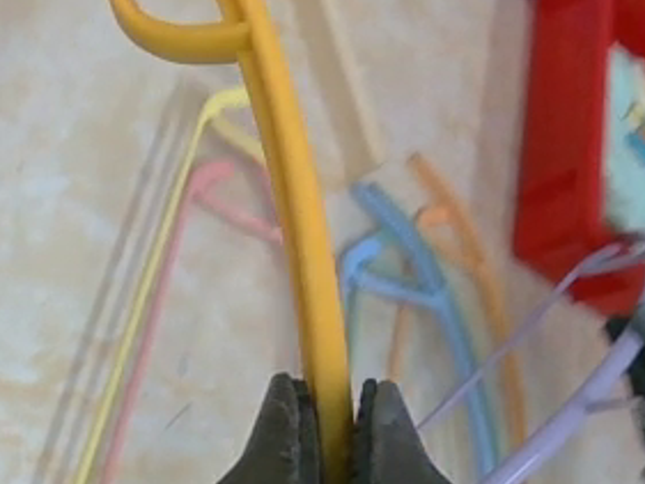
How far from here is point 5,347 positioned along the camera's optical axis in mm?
422

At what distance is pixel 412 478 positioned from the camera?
101 millimetres

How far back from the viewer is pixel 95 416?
0.439 meters

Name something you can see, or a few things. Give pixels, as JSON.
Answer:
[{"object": "orange-yellow hanger", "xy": [267, 113]}]

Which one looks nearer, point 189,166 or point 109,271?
point 109,271

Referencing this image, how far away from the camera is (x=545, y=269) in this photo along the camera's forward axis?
668 mm

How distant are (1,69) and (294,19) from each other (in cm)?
19.5

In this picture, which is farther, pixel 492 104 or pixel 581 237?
pixel 492 104

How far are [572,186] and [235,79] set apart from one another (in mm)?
231

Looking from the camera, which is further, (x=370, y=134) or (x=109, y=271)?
(x=370, y=134)

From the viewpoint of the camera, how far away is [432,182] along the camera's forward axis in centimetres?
63.1

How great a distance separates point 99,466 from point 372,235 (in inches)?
8.50

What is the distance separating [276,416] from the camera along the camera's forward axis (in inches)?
4.90

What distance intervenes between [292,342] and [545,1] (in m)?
0.378

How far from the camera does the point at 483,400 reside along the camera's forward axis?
2.003 ft

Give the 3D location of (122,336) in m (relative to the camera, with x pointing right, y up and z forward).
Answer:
(-0.092, -0.044, 0.459)

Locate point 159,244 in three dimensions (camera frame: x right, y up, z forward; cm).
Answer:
(-7.9, -0.1, 48.4)

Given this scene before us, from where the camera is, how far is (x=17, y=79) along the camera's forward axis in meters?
0.461
